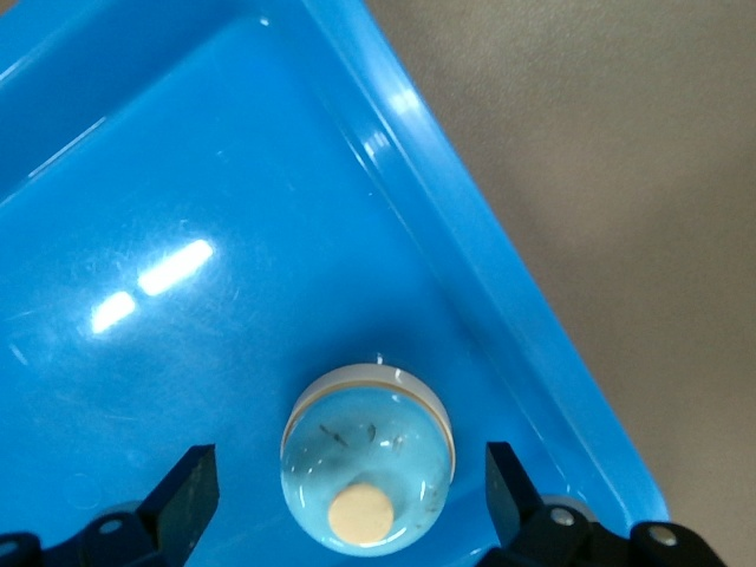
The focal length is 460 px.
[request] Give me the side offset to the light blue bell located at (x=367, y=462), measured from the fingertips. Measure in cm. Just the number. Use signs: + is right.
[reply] 0.7
